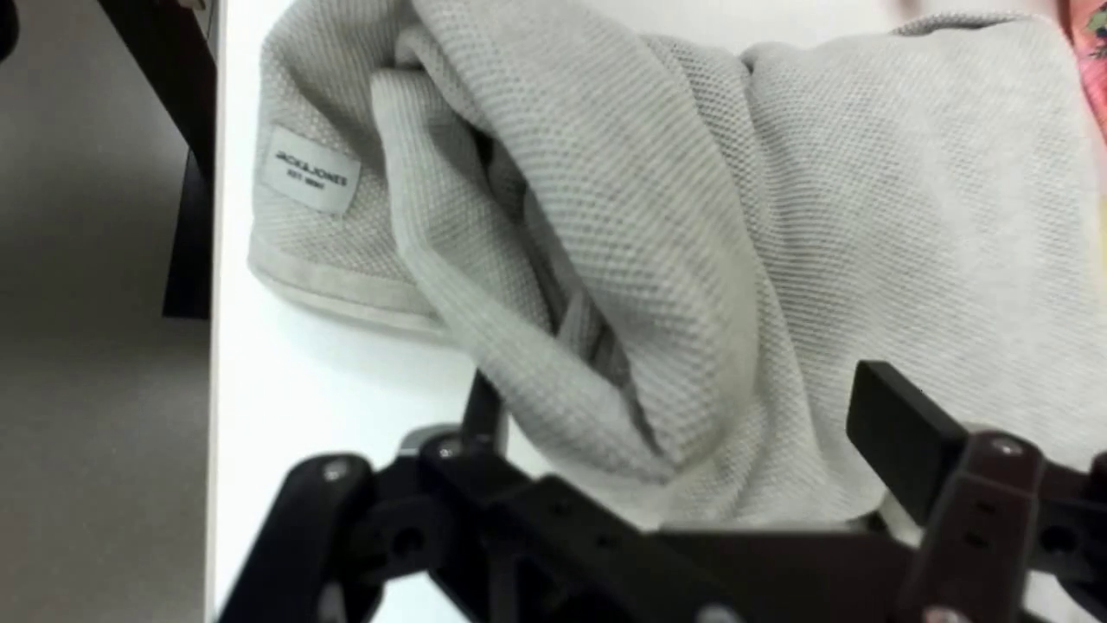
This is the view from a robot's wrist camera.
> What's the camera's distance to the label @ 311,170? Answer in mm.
Approximately 199 millimetres.
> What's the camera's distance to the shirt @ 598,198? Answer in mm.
Approximately 135 millimetres.
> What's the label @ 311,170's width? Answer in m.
Approximately 0.019 metres.
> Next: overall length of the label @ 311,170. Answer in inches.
Approximately 1.2 inches.
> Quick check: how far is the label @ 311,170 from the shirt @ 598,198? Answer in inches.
Approximately 4.3 inches.
